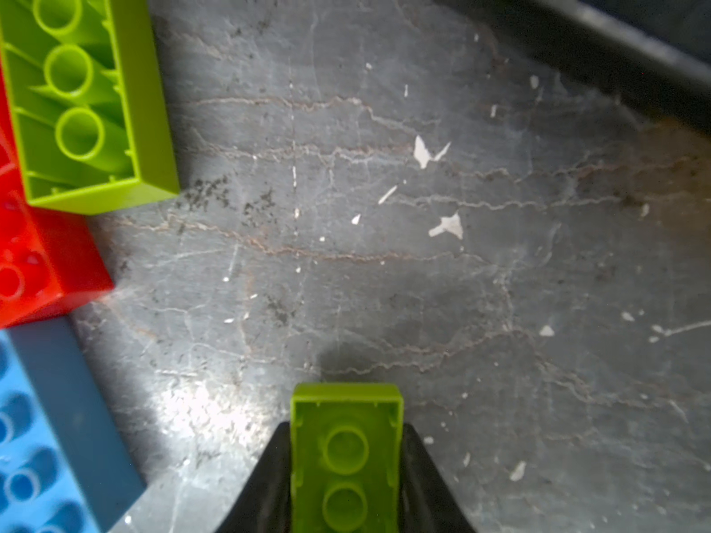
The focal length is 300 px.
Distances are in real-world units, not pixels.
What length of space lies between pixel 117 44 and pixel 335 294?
0.288ft

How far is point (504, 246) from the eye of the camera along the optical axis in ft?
0.330

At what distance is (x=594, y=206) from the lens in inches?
3.96

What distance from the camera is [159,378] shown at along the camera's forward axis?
101mm

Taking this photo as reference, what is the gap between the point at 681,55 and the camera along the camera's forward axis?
6.8 centimetres

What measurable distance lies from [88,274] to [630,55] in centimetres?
15.7

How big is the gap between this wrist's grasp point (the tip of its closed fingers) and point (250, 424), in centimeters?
3.3

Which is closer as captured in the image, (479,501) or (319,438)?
(319,438)

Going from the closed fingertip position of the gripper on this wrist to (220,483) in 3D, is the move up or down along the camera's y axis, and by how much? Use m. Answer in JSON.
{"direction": "down", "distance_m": 0.020}

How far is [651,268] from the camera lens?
10.1 cm

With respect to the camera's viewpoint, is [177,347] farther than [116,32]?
Yes

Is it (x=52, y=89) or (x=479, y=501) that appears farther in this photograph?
(x=479, y=501)

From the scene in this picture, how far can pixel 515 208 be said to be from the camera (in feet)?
0.330

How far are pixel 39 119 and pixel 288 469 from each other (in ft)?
0.373

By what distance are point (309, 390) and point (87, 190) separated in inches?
3.05

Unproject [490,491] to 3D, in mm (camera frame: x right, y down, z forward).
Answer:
(45, 71, 102)

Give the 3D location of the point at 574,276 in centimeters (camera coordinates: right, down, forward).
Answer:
(7.2, 0.3, 10.1)

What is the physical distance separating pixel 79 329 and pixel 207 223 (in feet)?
0.186

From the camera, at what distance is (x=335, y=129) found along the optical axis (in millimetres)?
99

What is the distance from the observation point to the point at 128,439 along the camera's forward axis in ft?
0.332

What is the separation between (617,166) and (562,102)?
26 millimetres

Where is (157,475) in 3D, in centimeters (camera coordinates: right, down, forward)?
(-6.9, 6.8, 10.1)

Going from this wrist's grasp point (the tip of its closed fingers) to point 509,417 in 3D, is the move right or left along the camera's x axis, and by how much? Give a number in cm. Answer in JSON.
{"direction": "right", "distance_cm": 5.6}

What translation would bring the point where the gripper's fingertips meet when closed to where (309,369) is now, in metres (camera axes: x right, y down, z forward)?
(-0.012, -0.018, 0.007)

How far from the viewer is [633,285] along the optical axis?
0.101m
